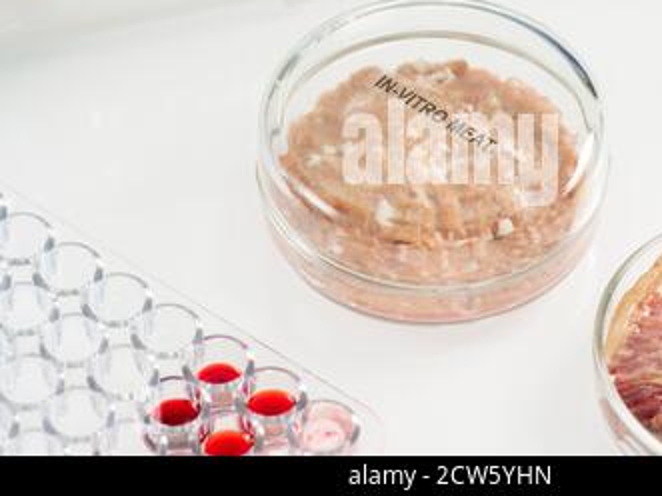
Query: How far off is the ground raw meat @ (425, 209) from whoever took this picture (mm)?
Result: 467
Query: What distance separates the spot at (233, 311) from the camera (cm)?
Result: 46.7
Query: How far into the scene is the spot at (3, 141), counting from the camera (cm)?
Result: 48.9
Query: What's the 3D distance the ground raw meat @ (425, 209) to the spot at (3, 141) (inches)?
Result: 3.1
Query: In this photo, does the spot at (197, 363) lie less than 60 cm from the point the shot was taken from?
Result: yes
